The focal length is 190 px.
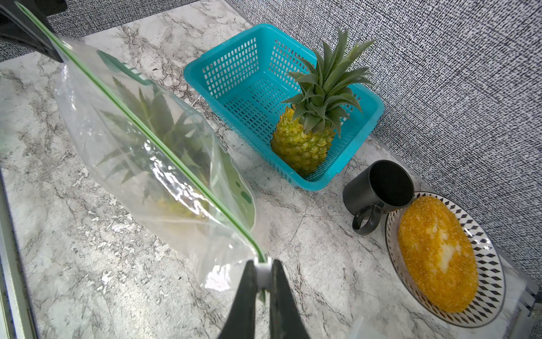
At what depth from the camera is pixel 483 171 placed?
37.7 cm

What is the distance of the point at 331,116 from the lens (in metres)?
0.27

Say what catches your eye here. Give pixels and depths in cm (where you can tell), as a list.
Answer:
- green zip strip (161,146)
- plate (487,276): 34.8 cm
- teal basket (234,76): 49.3 cm
- black mug (381,188): 37.9 cm
- white slider (263,268): 8.8 cm

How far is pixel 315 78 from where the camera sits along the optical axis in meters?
0.25

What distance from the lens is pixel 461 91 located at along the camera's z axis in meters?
0.35

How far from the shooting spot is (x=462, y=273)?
0.988 ft

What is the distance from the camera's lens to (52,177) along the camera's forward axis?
380mm

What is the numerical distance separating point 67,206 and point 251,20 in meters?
0.74

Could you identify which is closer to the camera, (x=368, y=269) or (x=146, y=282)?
(x=146, y=282)

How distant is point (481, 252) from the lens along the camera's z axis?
1.196 feet

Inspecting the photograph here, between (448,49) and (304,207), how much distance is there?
14.54 inches

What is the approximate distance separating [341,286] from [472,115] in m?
0.38

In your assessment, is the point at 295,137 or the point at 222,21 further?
the point at 222,21

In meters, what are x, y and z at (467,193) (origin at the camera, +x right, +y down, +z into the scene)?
(0.448, 0.059, 0.417)

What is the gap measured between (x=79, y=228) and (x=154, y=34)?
551 millimetres

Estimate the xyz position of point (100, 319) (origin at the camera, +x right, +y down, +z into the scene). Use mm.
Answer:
(-253, 225, 293)

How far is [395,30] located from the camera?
38.2cm
